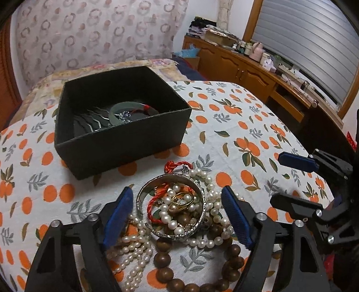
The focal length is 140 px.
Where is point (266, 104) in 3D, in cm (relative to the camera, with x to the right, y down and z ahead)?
(82.0, -39.8, 113.6)

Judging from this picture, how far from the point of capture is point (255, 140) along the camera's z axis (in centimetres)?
21.9

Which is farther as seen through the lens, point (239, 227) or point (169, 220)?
point (169, 220)

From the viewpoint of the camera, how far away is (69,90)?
0.143 meters

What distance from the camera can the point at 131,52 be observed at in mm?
1566

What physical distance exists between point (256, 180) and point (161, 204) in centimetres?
12.5

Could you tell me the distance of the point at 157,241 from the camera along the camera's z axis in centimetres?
9.5

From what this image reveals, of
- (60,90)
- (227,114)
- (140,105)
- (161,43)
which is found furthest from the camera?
(161,43)

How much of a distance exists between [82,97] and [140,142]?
0.423 ft

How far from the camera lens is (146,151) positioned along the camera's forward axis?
148mm

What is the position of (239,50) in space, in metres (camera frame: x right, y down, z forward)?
(0.752, -1.202, 1.377)

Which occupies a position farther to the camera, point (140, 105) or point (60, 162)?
point (140, 105)

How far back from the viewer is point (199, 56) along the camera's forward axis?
162.4 cm

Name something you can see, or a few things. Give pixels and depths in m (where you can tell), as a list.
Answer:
- red cord (154, 202)
- black box (121, 122)
- brown wooden bead bracelet (168, 262)
- pale green bangle (121, 106)
- desk (225, 132): 0.214 m
- silver bangle (172, 208)

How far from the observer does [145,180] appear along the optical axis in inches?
5.45

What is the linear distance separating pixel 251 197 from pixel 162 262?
122mm

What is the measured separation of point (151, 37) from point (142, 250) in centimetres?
212.6

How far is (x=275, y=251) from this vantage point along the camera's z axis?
0.341 ft
